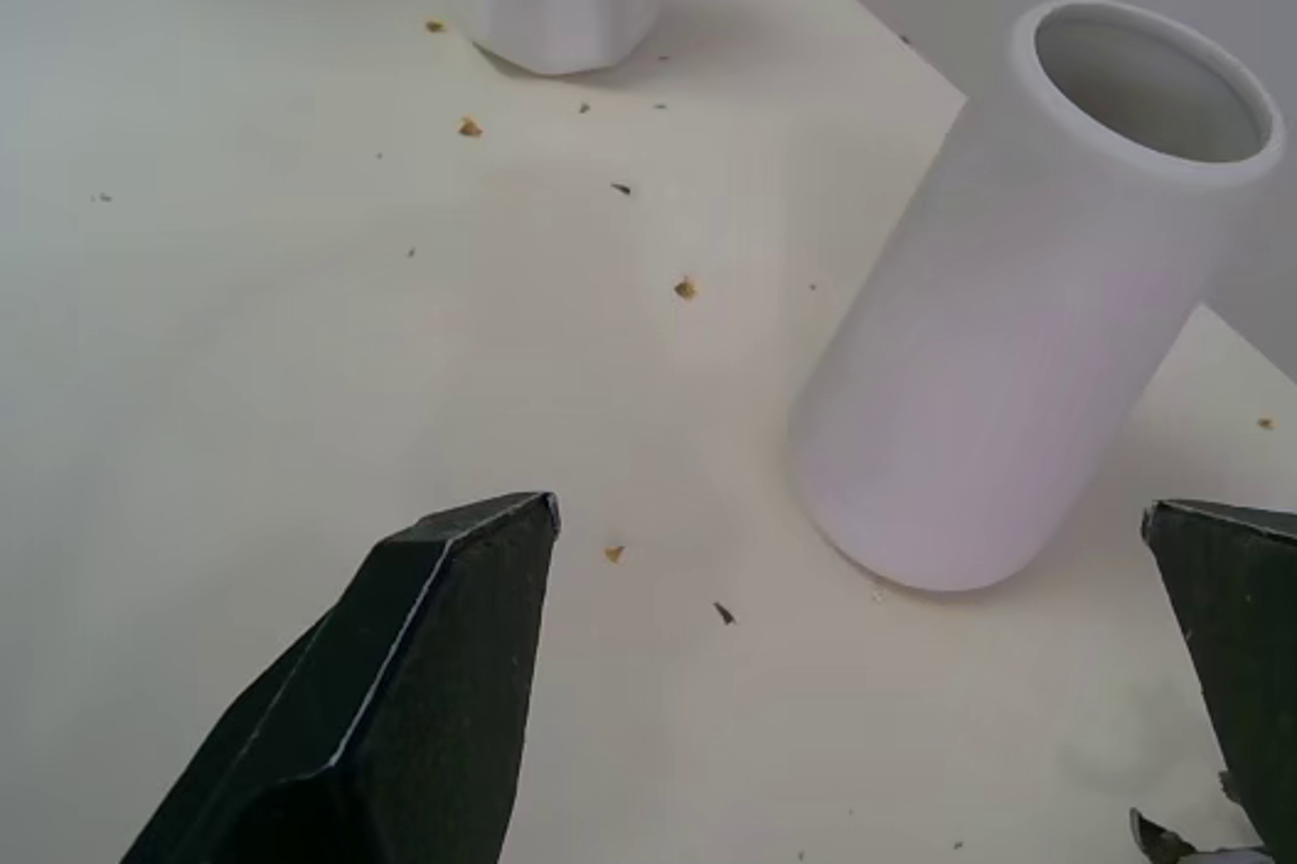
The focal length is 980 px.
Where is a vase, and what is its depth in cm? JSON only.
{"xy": [1091, 188], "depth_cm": 17.8}
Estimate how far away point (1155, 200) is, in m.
0.176
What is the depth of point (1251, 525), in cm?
8.6
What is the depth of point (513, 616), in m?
0.090
